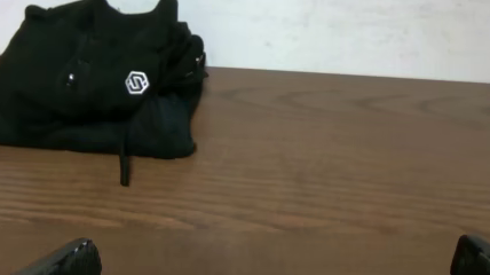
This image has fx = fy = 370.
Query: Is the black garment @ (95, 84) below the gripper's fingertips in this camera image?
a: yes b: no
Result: b
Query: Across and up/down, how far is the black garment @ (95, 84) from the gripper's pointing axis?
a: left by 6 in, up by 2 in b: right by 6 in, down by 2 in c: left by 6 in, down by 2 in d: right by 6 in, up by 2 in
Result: c
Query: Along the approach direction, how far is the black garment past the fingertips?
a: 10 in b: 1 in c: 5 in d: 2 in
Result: a
